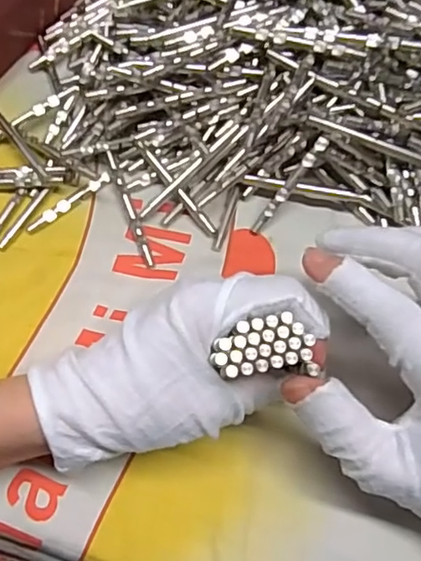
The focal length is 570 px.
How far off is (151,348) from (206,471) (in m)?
0.077

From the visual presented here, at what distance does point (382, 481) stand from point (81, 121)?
22.9cm

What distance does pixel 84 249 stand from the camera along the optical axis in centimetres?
30.1

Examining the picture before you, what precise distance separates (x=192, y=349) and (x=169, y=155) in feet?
0.447

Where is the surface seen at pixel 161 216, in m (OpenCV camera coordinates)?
(-0.028, -0.034, 0.314)

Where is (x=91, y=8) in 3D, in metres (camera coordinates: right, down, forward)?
(-0.072, -0.162, 0.343)

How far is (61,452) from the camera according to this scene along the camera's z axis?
8.78 inches

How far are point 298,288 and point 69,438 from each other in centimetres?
11.0

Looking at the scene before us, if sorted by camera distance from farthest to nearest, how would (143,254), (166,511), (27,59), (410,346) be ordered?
(27,59)
(143,254)
(166,511)
(410,346)

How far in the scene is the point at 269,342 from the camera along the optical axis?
0.753 feet

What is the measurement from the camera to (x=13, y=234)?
0.974 ft

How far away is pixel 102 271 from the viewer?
0.978 ft

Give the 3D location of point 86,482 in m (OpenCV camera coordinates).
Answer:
(-0.058, 0.095, 0.259)

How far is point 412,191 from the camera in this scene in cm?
31.9

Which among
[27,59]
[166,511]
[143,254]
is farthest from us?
[27,59]

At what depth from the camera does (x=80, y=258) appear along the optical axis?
298mm

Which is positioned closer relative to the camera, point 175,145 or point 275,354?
point 275,354

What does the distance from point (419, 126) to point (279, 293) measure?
0.434 feet

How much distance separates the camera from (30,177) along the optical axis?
302mm

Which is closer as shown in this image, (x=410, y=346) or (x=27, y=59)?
(x=410, y=346)

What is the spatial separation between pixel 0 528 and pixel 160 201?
183 millimetres

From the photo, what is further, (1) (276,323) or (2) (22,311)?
(2) (22,311)

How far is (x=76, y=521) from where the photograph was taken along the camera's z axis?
0.828ft
